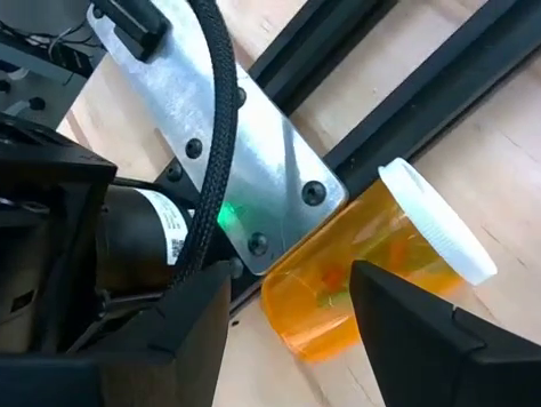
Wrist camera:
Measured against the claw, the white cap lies right.
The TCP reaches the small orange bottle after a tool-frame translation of 3.2 cm to the right, 1.1 cm up and 0.8 cm forward.
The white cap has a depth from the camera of 9.8 cm.
